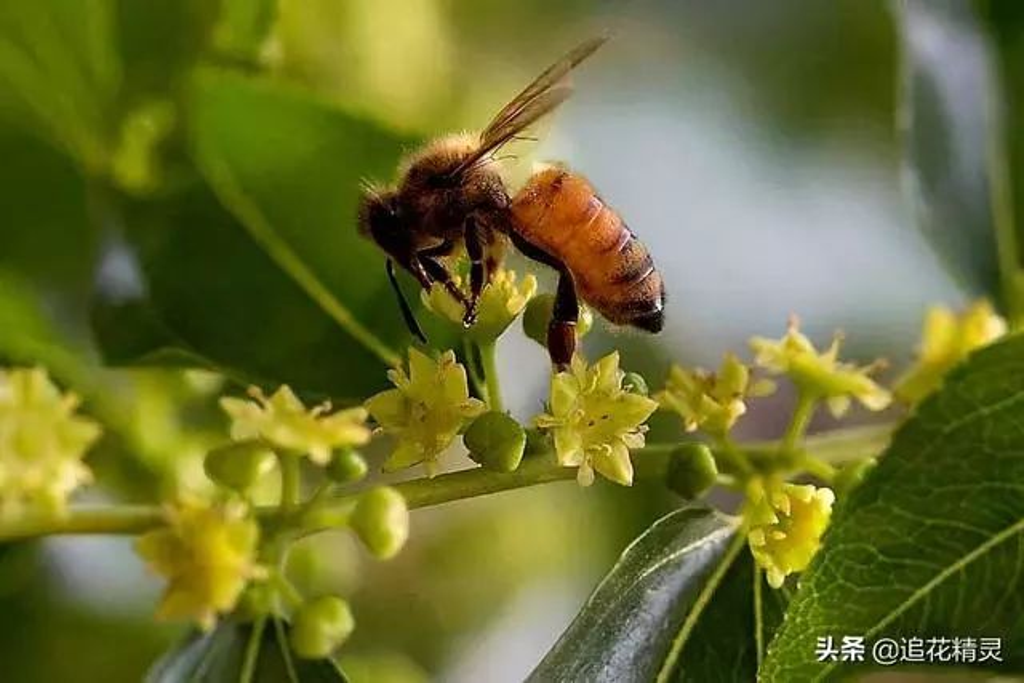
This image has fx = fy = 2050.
Input: I'm wondering how far the honeybee at (x=525, y=219) is from the small yellow blossom at (x=296, y=424). Tell me briefly.
Output: I'd say 16 millimetres.
Input: How far back from the lens is the spot at (x=378, y=141)? Tell me briefly.
Output: About 90 millimetres from the camera.
Input: Using depth, how far is the spot at (x=378, y=141) from the spot at (x=996, y=16)? Tell me briefly.
Output: It comes to 37 millimetres.
Input: So how far away from us is the honeybee at (x=525, y=219) in this picture? Tell me briefly.
Output: It's 86 millimetres away.
Input: Check whether the distance from the camera to the small yellow blossom at (x=296, y=424) is below 40 millimetres. Answer yes or no.
Output: No.
